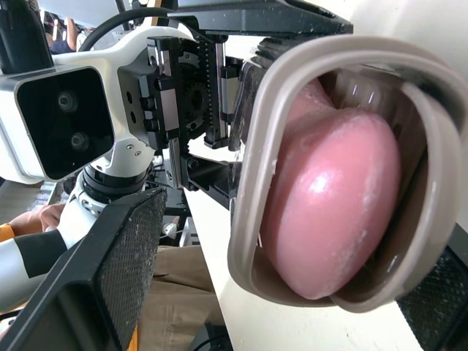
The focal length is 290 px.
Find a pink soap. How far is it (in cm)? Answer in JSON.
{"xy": [329, 204], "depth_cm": 5.3}
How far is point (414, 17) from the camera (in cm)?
12.9
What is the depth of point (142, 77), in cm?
12.3
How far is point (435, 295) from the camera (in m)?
0.062
